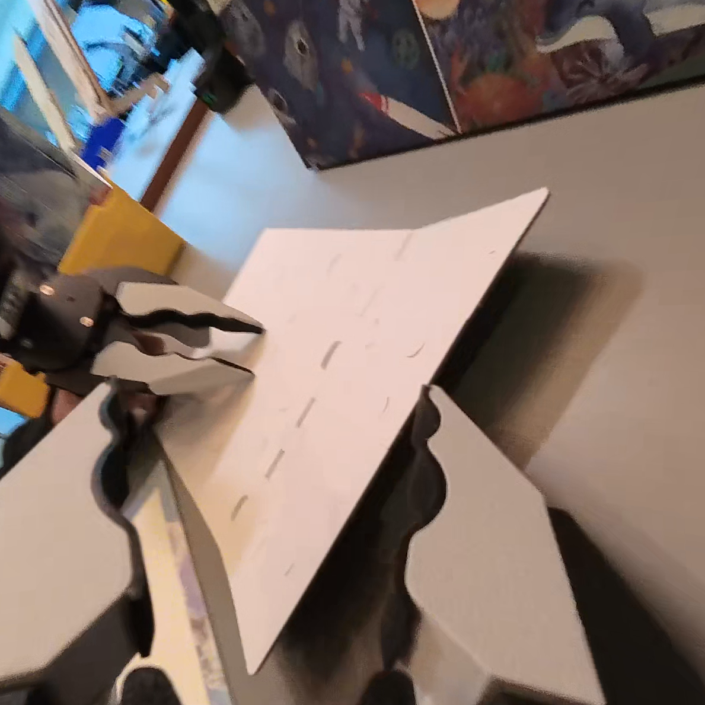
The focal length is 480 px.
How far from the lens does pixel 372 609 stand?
15.9cm

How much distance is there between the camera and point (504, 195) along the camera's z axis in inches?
8.79

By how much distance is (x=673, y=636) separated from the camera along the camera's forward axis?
11.1 centimetres

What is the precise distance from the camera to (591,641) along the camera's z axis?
66mm

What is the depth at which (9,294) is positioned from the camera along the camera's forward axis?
0.882ft

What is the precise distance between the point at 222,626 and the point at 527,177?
0.236 m

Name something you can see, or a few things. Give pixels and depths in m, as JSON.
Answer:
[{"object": "grey bench", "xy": [688, 284], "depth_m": 0.153}]

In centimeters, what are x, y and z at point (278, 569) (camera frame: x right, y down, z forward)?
(-2.9, 8.5, 17.3)

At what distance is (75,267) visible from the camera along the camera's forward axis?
0.496 m

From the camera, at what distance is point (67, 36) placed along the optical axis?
1.036m

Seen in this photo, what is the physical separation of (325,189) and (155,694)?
338 mm

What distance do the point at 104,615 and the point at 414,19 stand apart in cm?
25.9

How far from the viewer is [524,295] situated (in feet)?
0.619

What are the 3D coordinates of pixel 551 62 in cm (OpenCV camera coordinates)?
(6.9, -10.4, 21.2)
